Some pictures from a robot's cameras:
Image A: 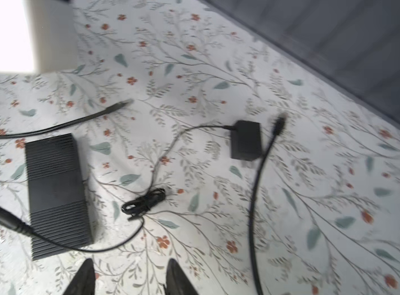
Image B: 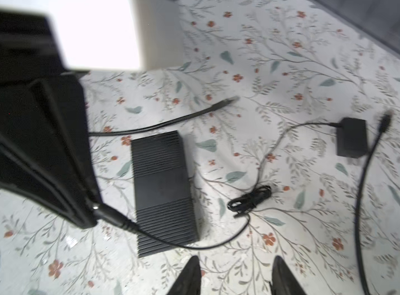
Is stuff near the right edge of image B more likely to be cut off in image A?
no
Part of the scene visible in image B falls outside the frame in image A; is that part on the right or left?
left
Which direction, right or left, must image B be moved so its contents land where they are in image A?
left
